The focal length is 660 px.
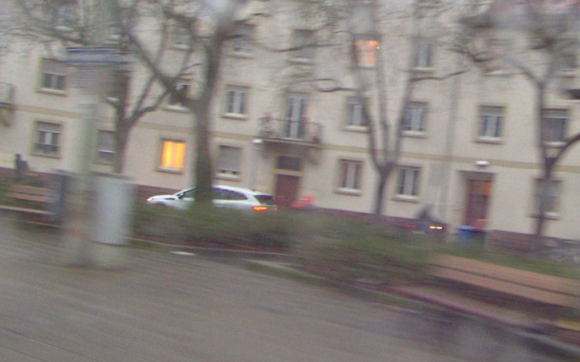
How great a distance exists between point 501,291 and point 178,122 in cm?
2988

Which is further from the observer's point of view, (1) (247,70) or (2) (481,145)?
(1) (247,70)

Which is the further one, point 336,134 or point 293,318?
point 336,134

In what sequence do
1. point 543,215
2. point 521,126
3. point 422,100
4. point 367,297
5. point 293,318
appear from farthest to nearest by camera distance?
point 422,100 → point 521,126 → point 543,215 → point 367,297 → point 293,318

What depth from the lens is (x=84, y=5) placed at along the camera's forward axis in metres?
7.22

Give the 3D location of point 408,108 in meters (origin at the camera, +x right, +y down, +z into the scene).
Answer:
(4.95, -2.94, 27.17)

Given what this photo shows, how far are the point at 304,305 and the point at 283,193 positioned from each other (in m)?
25.7

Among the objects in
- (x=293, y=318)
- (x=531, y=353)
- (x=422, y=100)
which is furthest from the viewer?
(x=422, y=100)

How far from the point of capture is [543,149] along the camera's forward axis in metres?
23.5

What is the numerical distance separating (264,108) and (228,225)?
2117 centimetres

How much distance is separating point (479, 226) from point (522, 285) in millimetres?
18784

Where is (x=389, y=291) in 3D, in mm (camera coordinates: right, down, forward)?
(1367, 1471, 8954)

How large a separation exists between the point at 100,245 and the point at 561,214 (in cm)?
2224

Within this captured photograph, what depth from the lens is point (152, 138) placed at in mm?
35309

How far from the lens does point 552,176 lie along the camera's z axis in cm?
2358

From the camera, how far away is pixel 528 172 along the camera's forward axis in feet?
92.0

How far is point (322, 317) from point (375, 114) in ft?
83.1

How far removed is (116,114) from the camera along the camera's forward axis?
32.0 metres

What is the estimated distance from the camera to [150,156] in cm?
3530

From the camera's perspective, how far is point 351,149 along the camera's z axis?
3255 centimetres

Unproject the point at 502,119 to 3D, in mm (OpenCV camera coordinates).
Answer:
(11254, -3207, 33858)

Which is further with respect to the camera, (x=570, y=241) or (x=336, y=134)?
(x=336, y=134)

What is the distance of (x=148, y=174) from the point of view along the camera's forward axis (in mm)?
35265
